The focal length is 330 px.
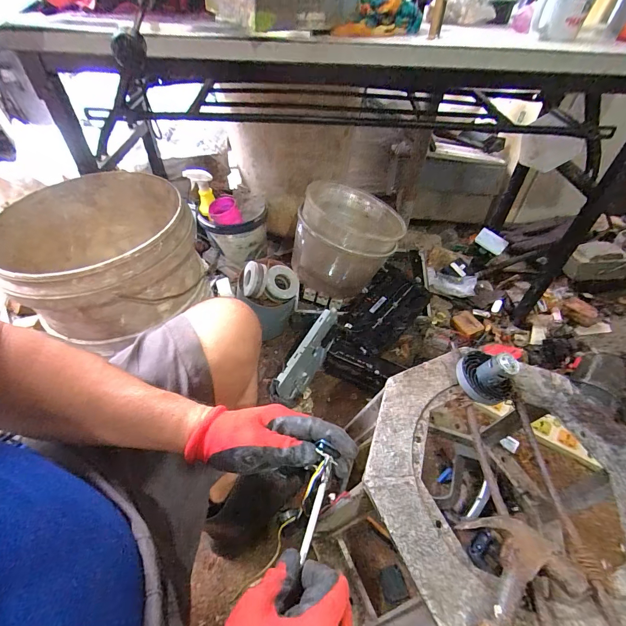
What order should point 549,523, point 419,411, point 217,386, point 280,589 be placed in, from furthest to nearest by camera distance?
1. point 549,523
2. point 419,411
3. point 217,386
4. point 280,589

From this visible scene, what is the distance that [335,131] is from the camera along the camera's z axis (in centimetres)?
99.6

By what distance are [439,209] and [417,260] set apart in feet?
1.242

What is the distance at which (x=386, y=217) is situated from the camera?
1.057m

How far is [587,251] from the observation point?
113.4cm

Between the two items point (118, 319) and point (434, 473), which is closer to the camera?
point (118, 319)

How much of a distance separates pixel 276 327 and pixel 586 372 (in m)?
0.823

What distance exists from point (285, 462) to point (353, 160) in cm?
139.6

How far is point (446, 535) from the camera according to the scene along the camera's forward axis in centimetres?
40.4

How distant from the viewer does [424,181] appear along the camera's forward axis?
1.359 metres

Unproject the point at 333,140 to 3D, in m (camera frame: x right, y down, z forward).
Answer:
(0.063, -0.532, 1.023)

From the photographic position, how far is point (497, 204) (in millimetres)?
1259

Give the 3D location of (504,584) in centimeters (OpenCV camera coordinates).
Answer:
(20.3, 28.9, 35.3)

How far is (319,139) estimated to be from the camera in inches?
38.71

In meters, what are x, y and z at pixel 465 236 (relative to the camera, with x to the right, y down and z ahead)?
(0.635, -0.317, 1.382)

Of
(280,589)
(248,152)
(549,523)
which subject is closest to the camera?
(280,589)

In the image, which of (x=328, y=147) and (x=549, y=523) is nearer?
(x=549, y=523)

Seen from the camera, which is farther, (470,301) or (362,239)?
(470,301)

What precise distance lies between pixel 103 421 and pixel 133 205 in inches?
19.37

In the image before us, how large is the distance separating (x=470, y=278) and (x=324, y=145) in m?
0.655

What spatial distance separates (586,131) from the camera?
0.727 metres

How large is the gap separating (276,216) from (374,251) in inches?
19.99

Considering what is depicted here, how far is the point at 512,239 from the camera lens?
4.174 ft
